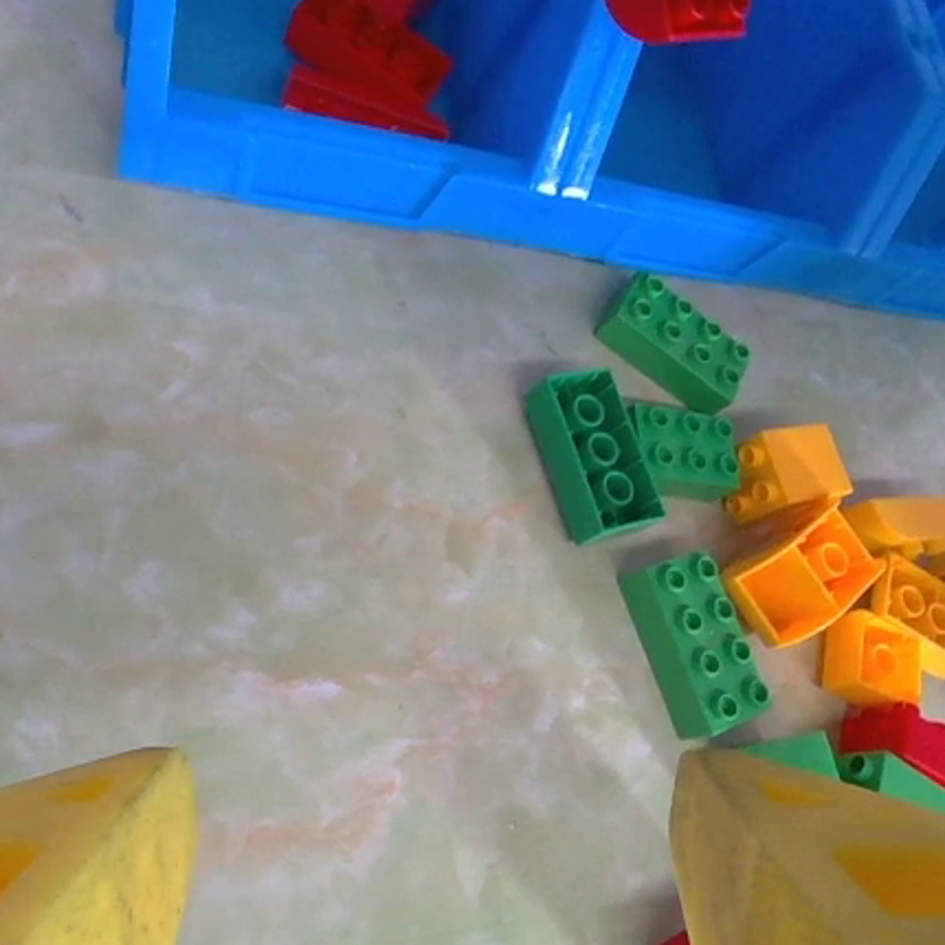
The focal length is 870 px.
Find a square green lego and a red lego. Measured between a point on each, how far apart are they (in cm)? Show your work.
Square green lego: pixel (713, 686), depth: about 31.0 cm
Red lego: pixel (897, 730), depth: about 32.5 cm
Gap across the image: about 7.9 cm
Depth gap = 32.5 - 31.0 = 1.5 cm
Distance = sqrt(gap across the image^2 + depth gap^2) = sqrt(7.9^2 + 1.5^2) = 8.0 cm
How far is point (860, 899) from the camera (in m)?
0.061
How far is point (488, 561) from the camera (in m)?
0.316
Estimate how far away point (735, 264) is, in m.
0.377
